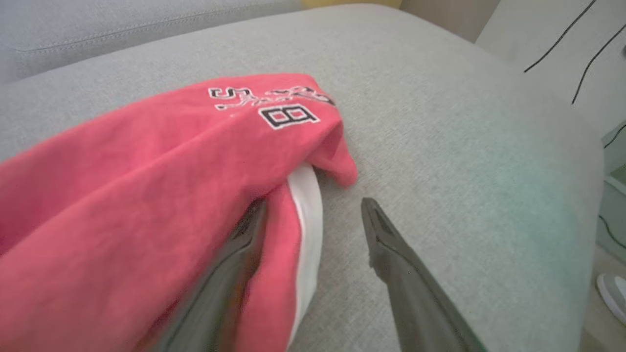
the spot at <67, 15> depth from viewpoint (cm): 31.9
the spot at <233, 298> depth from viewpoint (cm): 6.8
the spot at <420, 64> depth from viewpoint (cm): 32.8
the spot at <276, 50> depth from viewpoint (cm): 27.4
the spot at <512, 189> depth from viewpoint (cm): 22.2
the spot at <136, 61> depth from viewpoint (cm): 22.5
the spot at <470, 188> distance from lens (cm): 20.7
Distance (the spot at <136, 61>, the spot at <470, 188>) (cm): 33.3
